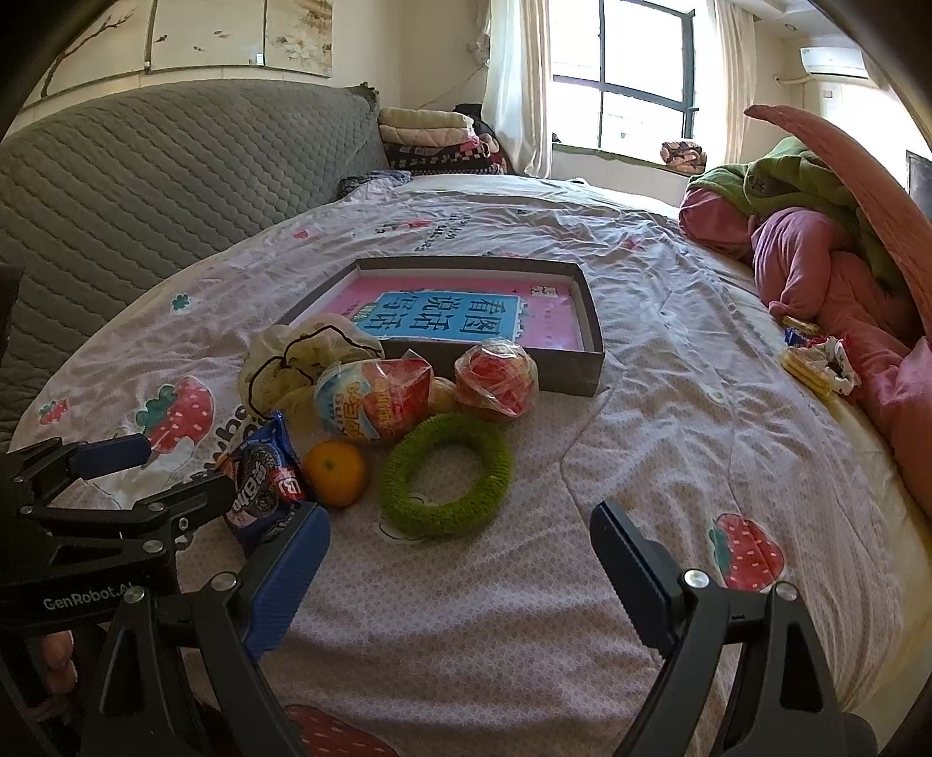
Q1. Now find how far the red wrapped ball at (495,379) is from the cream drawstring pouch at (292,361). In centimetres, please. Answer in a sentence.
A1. The 3D distance between the cream drawstring pouch at (292,361) and the red wrapped ball at (495,379) comes to 15.1 cm.

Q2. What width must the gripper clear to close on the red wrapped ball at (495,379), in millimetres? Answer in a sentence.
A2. A gripper closing on the red wrapped ball at (495,379) needs an opening of about 51 mm.

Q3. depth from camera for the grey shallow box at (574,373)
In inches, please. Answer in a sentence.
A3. The grey shallow box at (574,373) has a depth from the camera of 10.2 in.

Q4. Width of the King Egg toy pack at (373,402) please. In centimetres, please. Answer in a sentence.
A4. Measured across, the King Egg toy pack at (373,402) comes to 5.0 cm.

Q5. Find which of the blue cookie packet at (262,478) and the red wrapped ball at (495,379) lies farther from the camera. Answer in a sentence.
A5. Comparing the red wrapped ball at (495,379) and the blue cookie packet at (262,478), the more distant object is the red wrapped ball.

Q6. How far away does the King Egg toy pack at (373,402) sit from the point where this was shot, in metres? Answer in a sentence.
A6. From the lens, the King Egg toy pack at (373,402) is about 0.197 m away.

